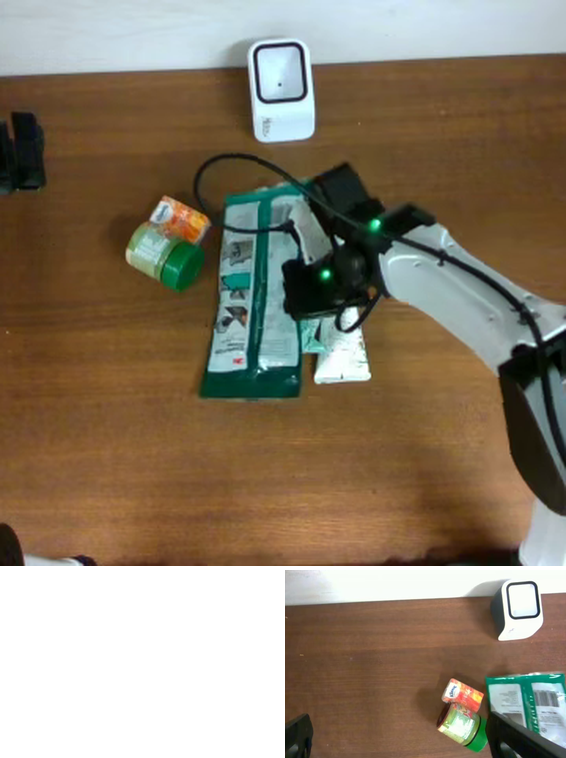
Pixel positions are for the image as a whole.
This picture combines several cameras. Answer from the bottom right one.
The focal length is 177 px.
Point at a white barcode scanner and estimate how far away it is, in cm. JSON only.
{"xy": [516, 607], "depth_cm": 39.9}
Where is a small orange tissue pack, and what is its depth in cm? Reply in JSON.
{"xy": [463, 695], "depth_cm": 34.5}
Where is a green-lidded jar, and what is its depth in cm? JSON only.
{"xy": [462, 727], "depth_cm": 32.2}
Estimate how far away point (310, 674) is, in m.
0.425
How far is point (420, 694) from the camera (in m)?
0.406
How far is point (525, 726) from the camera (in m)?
0.335
